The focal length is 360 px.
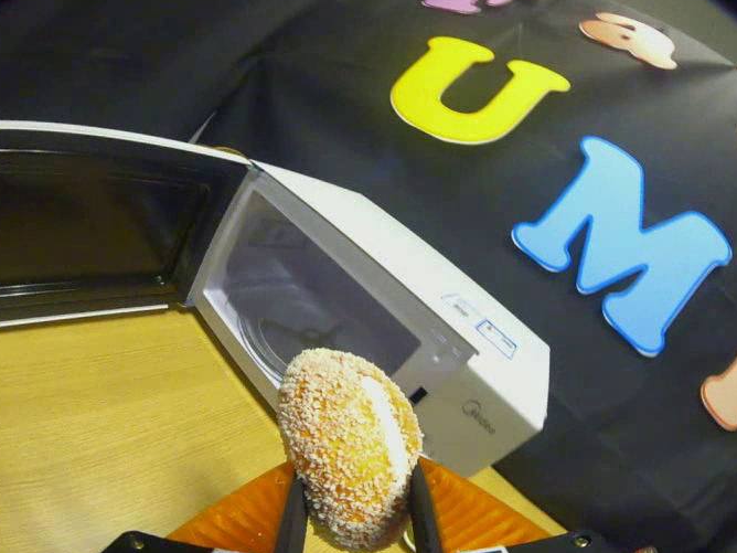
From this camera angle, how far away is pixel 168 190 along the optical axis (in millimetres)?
322

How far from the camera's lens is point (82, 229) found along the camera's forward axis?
0.267 metres

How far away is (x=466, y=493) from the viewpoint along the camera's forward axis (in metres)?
0.094

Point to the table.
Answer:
[56, 442]

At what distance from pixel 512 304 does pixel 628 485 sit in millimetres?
465

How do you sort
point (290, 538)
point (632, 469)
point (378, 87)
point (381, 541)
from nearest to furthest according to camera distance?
point (290, 538), point (381, 541), point (632, 469), point (378, 87)

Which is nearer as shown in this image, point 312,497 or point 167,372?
point 312,497

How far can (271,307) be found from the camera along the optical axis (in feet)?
1.609

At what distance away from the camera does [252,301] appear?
478 mm

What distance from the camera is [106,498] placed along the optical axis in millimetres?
173

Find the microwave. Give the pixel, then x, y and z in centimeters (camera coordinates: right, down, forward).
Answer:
(409,320), at (3.5, 4.2, 29.2)

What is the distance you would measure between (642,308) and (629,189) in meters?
0.228

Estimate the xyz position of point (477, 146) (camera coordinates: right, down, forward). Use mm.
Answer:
(200, -277, 591)

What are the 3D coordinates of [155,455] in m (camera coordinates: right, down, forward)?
(-0.201, 0.184, 0.245)

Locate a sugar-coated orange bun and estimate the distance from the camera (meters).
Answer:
(346,442), 0.114 meters

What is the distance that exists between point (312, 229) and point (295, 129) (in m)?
0.526

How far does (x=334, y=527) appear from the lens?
97 mm

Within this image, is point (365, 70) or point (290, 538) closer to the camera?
point (290, 538)

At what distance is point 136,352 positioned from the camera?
1.107 ft

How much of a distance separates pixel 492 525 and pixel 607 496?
652mm
